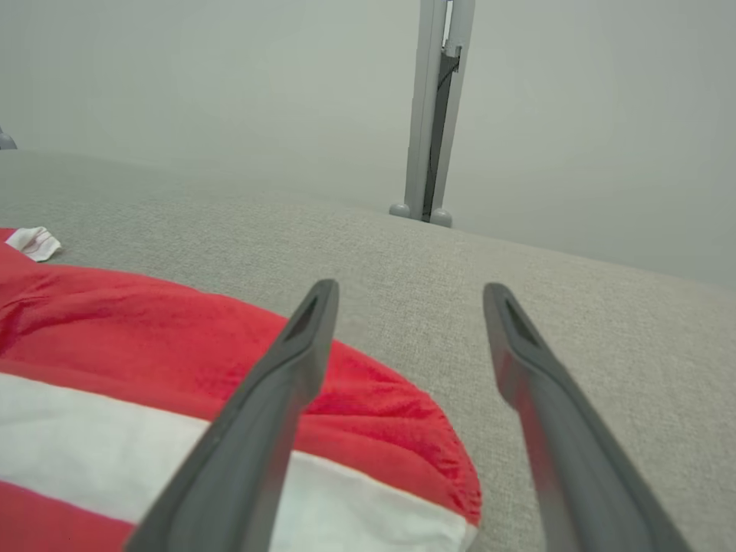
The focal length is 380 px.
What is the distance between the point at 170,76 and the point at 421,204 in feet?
1.66

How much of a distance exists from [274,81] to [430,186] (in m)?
0.32

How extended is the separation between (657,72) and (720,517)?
546mm

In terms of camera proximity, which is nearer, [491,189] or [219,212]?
[219,212]

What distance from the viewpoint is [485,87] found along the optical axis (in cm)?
54.4

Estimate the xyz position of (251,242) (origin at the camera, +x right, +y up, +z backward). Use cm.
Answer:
(-9.4, 2.8, -32.0)

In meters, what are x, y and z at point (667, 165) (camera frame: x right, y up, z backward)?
(0.444, 0.166, -0.500)

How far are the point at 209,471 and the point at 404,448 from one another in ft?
0.29

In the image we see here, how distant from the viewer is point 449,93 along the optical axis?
0.58m

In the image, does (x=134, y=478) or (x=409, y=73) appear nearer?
(x=134, y=478)

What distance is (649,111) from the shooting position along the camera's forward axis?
0.48 meters

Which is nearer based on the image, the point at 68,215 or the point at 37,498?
the point at 37,498

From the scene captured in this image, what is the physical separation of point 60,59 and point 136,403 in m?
0.92

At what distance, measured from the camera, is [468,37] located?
0.52 m

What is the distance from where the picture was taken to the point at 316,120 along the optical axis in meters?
0.66

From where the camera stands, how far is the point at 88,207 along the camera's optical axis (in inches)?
14.70

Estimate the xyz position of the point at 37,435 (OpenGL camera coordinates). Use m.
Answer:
(-0.123, -0.059, -0.149)

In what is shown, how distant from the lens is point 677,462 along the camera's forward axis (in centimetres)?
16.6

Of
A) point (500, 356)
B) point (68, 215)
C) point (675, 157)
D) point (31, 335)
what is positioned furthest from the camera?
point (675, 157)

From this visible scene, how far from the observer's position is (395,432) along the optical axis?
14.0cm

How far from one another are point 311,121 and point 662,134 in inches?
21.73

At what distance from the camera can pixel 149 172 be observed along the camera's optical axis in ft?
1.55

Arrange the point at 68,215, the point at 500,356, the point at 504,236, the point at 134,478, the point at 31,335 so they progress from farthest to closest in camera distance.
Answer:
1. the point at 504,236
2. the point at 68,215
3. the point at 31,335
4. the point at 134,478
5. the point at 500,356
